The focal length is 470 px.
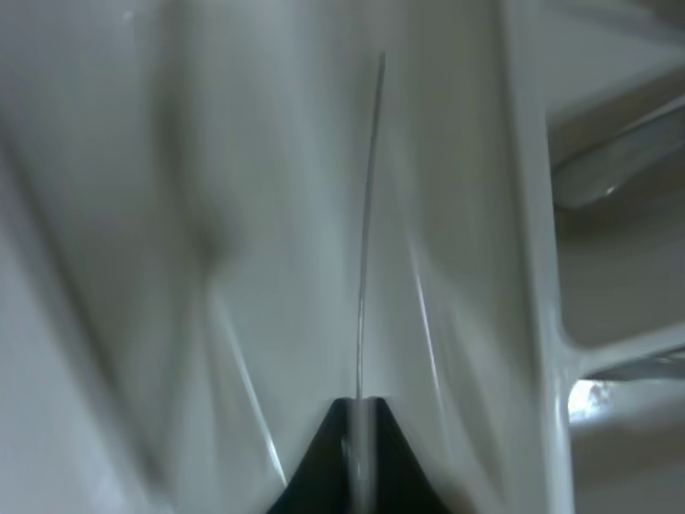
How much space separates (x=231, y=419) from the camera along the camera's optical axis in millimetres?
140

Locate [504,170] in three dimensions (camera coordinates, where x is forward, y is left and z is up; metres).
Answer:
(0.126, -0.045, 0.024)

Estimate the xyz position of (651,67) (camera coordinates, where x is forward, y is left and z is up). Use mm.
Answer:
(122, -85, 52)

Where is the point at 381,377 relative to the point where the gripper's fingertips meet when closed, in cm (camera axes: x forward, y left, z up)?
(4.6, -0.9, -0.3)

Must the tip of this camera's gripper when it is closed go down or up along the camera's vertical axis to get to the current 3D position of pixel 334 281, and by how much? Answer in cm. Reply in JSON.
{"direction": "up", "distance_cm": 2.7}

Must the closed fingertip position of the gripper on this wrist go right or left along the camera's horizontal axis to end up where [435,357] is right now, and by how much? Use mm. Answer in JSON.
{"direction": "right", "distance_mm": 25}

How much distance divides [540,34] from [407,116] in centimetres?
4.1

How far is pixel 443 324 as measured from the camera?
0.453 feet

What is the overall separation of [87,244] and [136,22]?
5.5 cm

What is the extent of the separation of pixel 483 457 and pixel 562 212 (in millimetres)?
86

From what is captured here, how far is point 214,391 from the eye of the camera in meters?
0.14

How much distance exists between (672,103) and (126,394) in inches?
6.92

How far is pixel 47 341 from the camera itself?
12.8 cm

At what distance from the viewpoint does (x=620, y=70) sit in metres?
0.12

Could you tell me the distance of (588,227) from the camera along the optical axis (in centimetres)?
13.2

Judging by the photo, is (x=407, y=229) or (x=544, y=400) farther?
(x=544, y=400)

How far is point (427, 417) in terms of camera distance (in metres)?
0.15

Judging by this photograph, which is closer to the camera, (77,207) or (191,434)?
(77,207)

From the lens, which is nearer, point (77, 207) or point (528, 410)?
point (77, 207)

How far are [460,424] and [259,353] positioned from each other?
7.0 cm

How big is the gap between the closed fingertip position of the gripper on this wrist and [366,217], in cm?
5.5

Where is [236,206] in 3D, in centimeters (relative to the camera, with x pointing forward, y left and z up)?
(12.2, 2.7, 1.3)

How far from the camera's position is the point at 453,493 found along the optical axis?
6.15 inches

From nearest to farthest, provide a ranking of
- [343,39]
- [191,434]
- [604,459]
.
[343,39] → [191,434] → [604,459]

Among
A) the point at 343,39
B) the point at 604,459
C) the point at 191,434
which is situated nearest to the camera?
the point at 343,39

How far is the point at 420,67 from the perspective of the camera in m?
0.12

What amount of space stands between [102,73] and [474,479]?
16.3 cm
